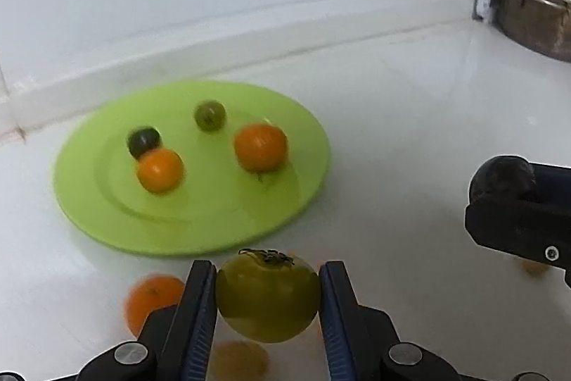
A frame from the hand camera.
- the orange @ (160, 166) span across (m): 0.03
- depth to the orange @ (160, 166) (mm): 302
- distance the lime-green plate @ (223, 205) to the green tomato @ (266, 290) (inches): 8
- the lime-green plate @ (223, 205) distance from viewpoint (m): 0.31
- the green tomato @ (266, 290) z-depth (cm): 11
